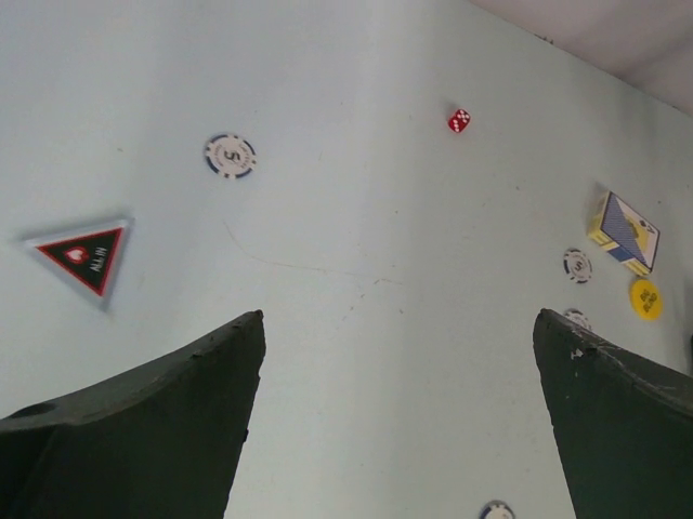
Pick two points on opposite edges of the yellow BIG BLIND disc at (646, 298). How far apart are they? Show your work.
Actual size ≈ 5.0 cm
Endpoints: (646, 279), (646, 319)
Size in pixels = 319 - 279 = 40 px
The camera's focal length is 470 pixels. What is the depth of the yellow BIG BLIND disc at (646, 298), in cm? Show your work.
Depth = focal length × actual size / size in pixels = 470 × 5.0 / 40 = 58.8 cm
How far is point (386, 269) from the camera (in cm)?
42.6
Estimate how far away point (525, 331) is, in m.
0.47
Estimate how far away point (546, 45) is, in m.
0.63
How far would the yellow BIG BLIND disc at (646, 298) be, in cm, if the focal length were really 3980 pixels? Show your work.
Depth = focal length × actual size / size in pixels = 3980 × 5.0 / 40 = 497.5 cm
